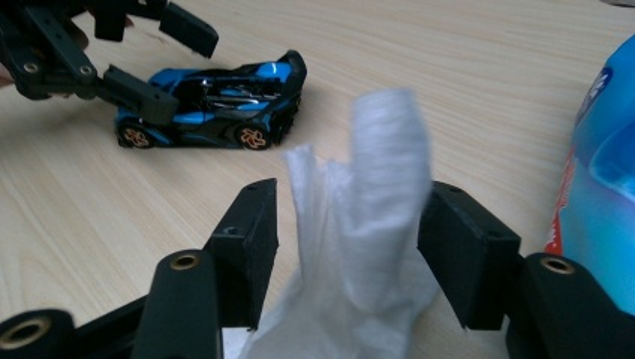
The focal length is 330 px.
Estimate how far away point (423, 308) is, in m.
0.126
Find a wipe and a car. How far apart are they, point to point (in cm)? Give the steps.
Wipe: pixel (360, 292), depth ~ 14.2 cm
Car: pixel (238, 102), depth ~ 20.9 cm
Gap across the image ~ 12.1 cm
Depth gap = 20.9 - 14.2 = 6.7 cm
Distance = sqrt(gap across the image**2 + depth gap**2) = sqrt(12.1**2 + 6.7**2) = 13.8 cm
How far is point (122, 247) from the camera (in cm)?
18.4
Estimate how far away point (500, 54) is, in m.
0.244
